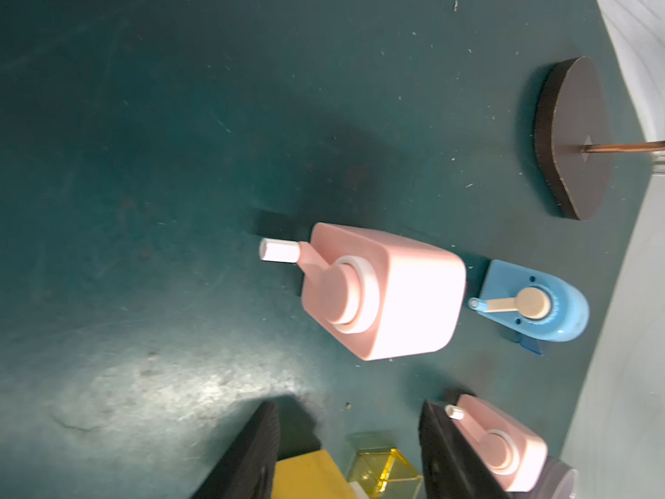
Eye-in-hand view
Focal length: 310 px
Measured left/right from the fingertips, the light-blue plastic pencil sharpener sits 16 centimetres right.
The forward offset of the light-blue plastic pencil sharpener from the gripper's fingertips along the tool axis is 17 centimetres.
